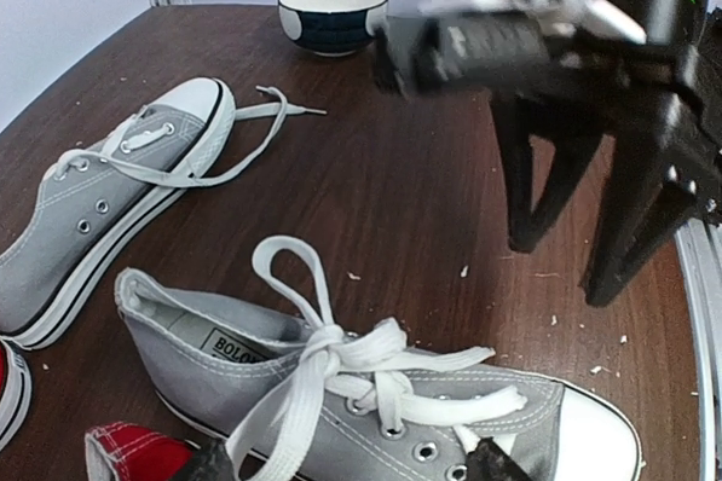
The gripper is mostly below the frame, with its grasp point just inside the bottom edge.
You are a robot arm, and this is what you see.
How much more must the gripper move forward for its fingers to be level with the grey shoe @ column 376, row 419 (mm)? Number only.
Answer:
41
If the end effector travels 30 millimetres straight along where it's pointed, does it stop short of the red sneaker @ column 0, row 384? (yes/no)
Answer:
Yes
State the gripper-frame displacement from the fingertips to the blue-and-white bowl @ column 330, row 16. Use mm. Number only. Positive means right and down and forward.
Answer:
[-18, -147, 329]
The gripper needs to line up with the red sneaker @ column 0, row 384; what side-to-side move does that take (mm)? Number only. Positive means right.
Answer:
-196
Could you work out how far sideways the hand has to go to line up with the grey shoe @ column 376, row 419 (mm)? Number only. Count right as positive.
Answer:
10
